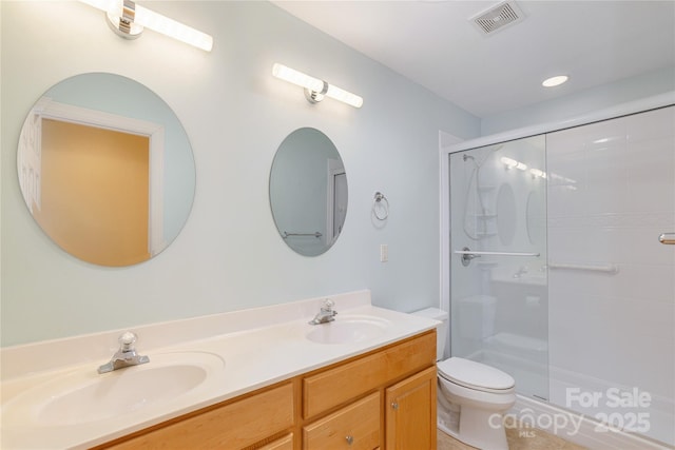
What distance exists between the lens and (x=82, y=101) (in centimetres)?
105

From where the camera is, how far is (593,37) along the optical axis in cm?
180

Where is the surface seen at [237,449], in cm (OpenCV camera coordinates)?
(-28, 63, 86)

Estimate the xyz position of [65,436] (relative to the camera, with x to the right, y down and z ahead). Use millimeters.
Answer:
(-575, 448, 651)

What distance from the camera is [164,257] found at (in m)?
1.19

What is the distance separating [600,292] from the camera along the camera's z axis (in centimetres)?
240

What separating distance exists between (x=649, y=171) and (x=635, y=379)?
4.95 feet

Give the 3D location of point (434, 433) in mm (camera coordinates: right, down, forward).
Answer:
(485, 1049, 1547)

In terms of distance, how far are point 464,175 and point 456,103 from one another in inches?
25.8

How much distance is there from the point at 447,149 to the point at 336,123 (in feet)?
3.98

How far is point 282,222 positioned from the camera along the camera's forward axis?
155 cm

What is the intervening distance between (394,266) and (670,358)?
196cm

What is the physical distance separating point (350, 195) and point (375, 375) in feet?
3.30

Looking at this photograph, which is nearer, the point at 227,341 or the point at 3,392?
the point at 3,392

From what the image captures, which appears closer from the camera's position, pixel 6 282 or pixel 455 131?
pixel 6 282

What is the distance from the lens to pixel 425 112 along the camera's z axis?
242cm

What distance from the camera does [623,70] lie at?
84.8 inches

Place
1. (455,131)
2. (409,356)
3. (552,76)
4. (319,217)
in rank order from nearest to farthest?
(409,356) < (319,217) < (552,76) < (455,131)

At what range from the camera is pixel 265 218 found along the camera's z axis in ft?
4.87

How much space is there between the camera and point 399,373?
1.36 m

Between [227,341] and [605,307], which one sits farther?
[605,307]

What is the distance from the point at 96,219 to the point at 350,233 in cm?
122

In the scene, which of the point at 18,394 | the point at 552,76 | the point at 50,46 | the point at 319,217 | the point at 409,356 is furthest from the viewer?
the point at 552,76
